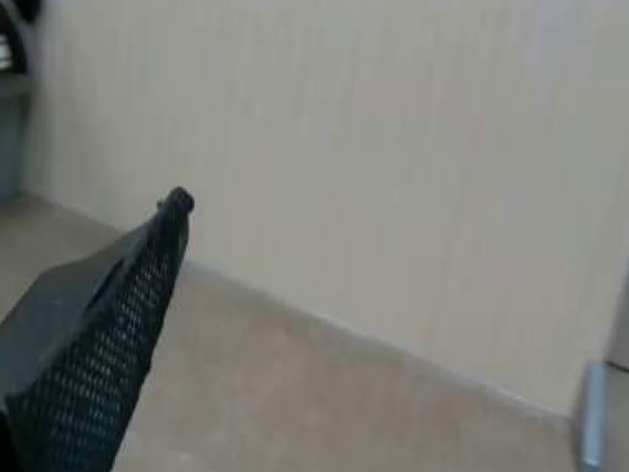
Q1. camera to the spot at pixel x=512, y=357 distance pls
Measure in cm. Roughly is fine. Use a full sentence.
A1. The range from the camera to the spot at pixel x=512, y=357 is 100 cm.

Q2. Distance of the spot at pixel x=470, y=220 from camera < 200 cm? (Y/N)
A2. Y

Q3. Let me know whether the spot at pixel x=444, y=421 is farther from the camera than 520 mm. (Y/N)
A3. Y

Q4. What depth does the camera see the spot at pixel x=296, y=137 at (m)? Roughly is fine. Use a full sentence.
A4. The spot at pixel x=296, y=137 appears at a camera distance of 1.03 m.

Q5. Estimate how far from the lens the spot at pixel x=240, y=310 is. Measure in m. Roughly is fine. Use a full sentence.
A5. The spot at pixel x=240, y=310 has a depth from the camera of 1.05 m.

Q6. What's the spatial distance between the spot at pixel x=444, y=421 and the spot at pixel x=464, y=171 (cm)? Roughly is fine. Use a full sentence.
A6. The direct distance between the spot at pixel x=444, y=421 and the spot at pixel x=464, y=171 works out to 33 cm.

